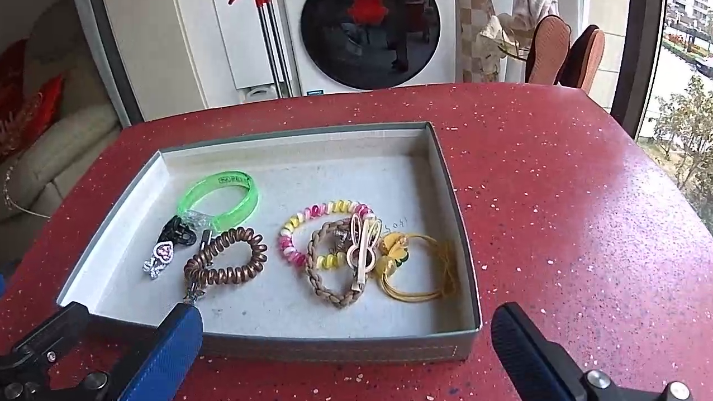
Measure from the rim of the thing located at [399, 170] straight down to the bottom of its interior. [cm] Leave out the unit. 3
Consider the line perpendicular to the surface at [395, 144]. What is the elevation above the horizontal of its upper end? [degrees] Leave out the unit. 11
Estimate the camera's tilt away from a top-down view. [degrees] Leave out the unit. 50
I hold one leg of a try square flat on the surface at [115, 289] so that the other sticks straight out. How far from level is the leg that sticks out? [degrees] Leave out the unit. 89
